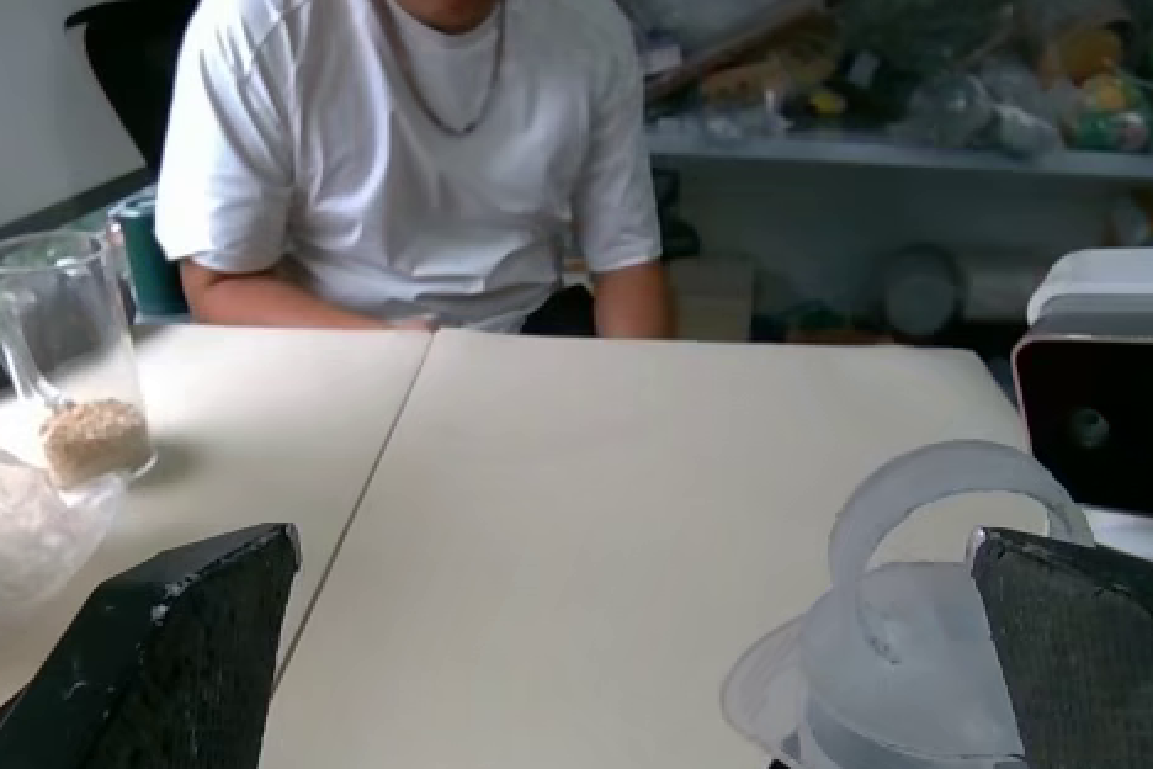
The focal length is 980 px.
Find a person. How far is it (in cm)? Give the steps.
Position in the image: (412, 126)
Edge pixels: (170, 102), (640, 117)
Size in the image = √((640 − 170)² + (117 − 102)²) = 470 px
True size ≈ 45.9 cm
Depth = focal length × true size ÷ size in the image = 980 × 45.9 ÷ 470 = 95.7 cm
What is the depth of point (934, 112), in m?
1.34
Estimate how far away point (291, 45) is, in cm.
88.1
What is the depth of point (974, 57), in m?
1.40
